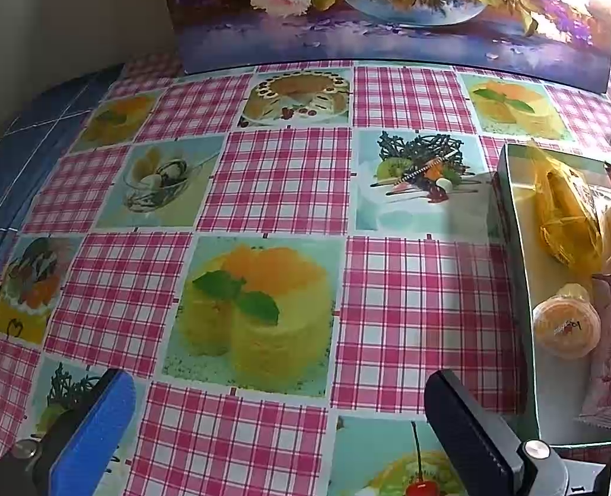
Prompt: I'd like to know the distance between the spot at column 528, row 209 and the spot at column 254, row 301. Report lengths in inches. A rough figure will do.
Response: 9 inches

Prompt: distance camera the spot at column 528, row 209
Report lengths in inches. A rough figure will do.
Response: 10 inches

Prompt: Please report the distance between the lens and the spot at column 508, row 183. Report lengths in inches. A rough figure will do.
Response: 10 inches

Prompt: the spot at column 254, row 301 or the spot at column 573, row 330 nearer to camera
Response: the spot at column 573, row 330

